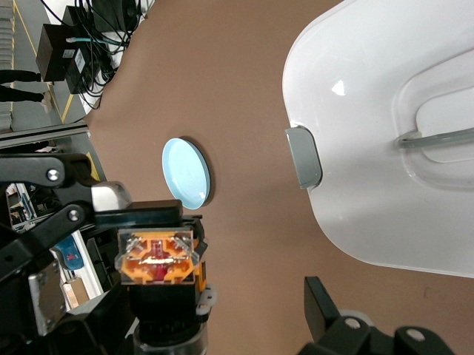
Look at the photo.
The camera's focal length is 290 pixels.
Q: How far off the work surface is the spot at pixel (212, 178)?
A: 0 millimetres
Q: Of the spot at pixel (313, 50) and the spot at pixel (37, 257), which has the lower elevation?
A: the spot at pixel (313, 50)
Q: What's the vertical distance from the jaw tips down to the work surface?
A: 320 millimetres
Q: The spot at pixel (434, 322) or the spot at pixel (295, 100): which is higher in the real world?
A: the spot at pixel (295, 100)
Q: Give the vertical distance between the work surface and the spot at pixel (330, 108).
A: 154 millimetres
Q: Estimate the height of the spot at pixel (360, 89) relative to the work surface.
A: 154 millimetres
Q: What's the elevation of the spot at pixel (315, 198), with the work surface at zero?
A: 152 millimetres
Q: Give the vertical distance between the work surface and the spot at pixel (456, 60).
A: 152 millimetres
